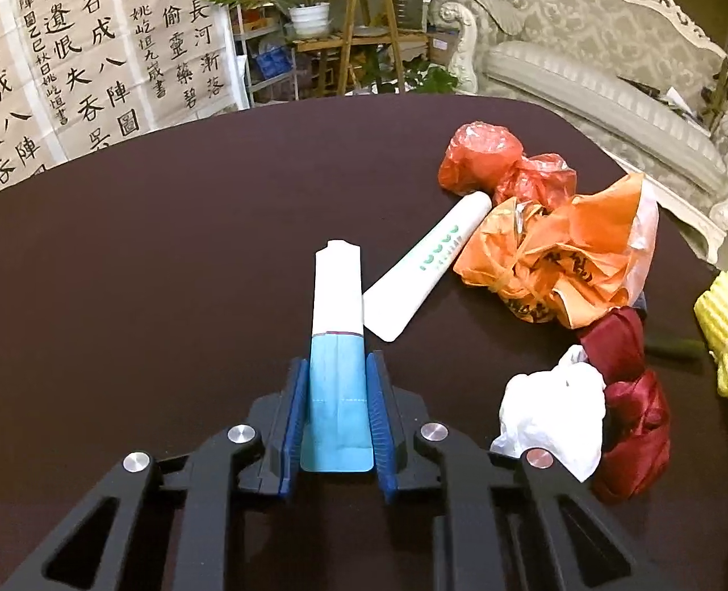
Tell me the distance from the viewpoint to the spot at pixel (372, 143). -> 23.4 centimetres
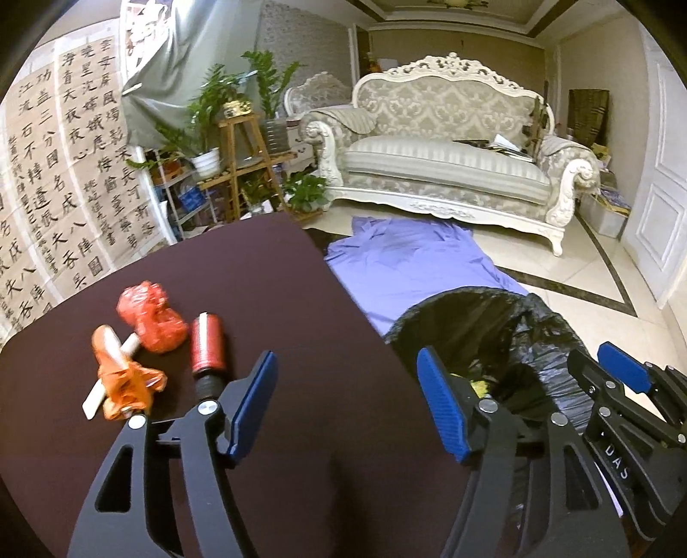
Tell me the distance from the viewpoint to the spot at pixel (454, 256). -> 127.1 centimetres
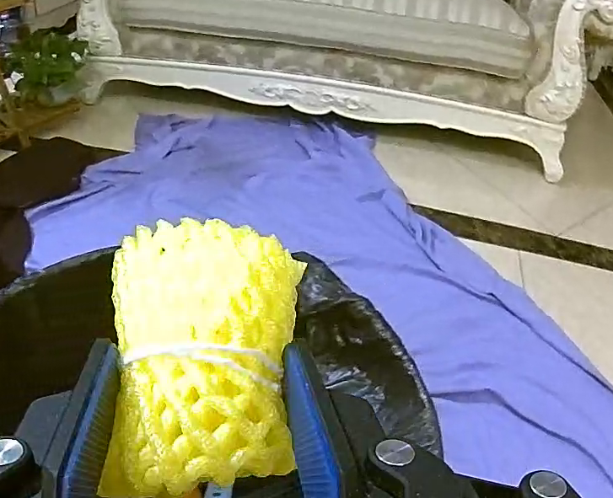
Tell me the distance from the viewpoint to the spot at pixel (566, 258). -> 124.3 centimetres
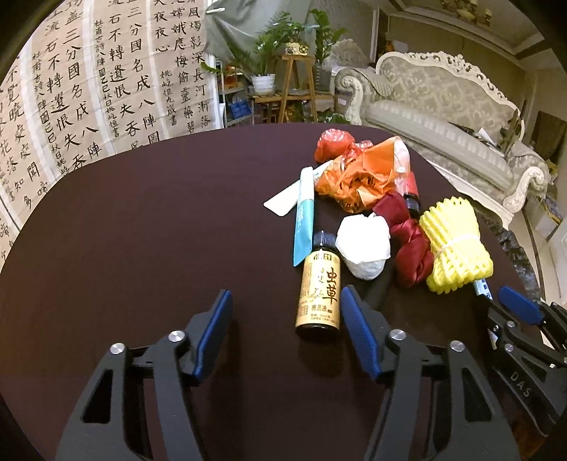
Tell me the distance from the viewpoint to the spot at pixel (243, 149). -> 27.9 centimetres
